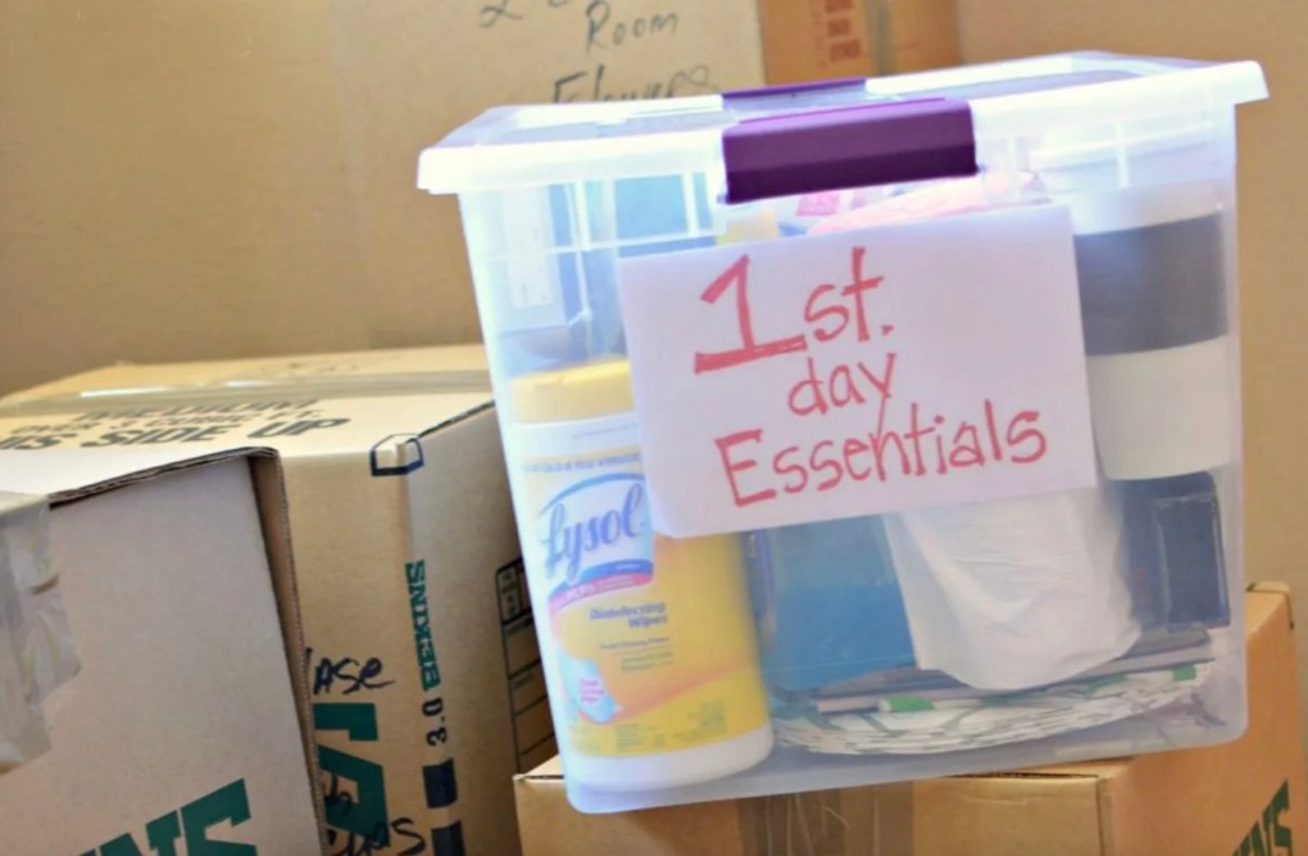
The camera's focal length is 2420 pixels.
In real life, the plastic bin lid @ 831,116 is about 41.0 centimetres long.
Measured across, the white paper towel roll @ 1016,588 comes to 11.2 centimetres.
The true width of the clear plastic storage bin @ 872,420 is 36.0 centimetres.
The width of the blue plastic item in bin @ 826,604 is 8.2 centimetres.
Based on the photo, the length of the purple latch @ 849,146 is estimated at 12.1 centimetres.
